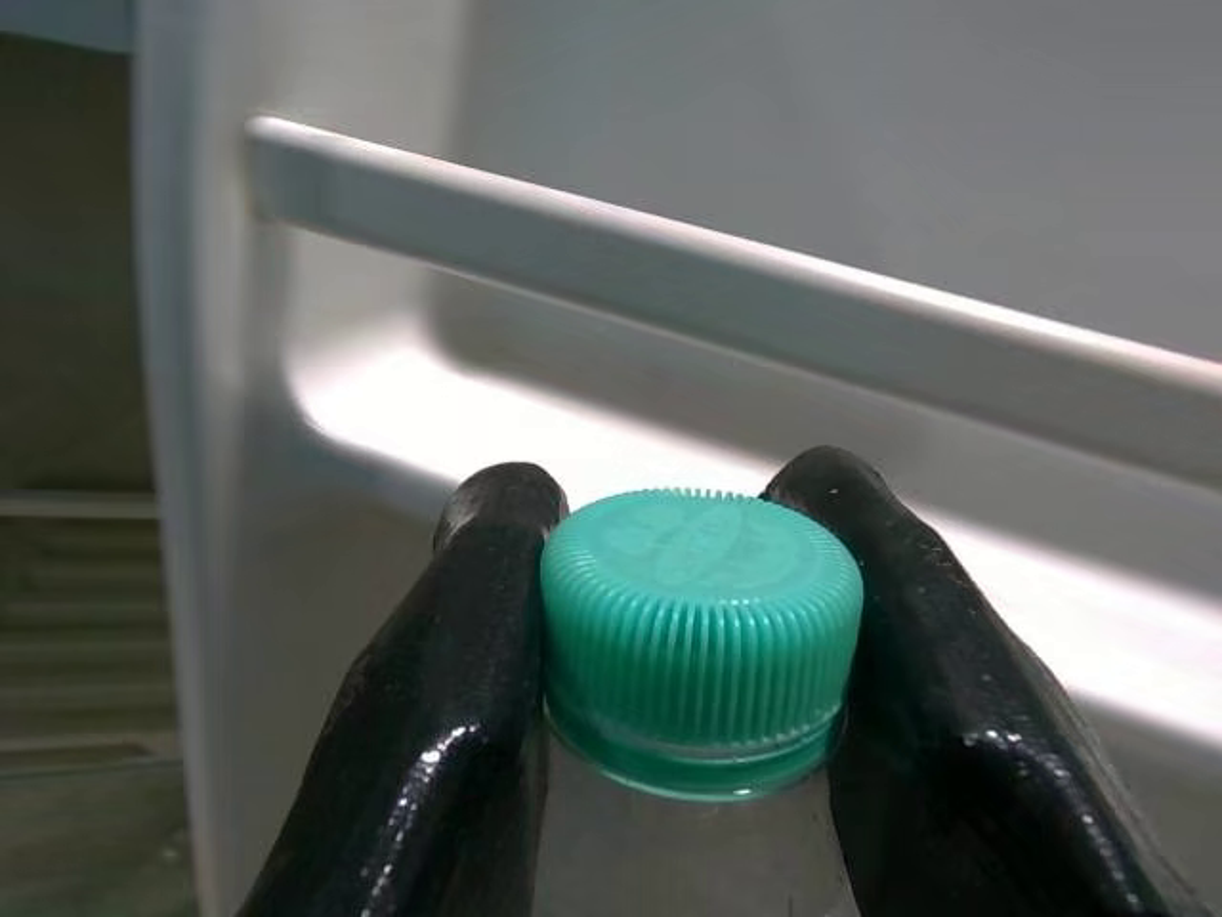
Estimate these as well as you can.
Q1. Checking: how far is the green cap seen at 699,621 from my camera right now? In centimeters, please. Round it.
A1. Looks like 6 centimeters.

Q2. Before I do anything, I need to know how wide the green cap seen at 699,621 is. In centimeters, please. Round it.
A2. Close to 3 centimeters.

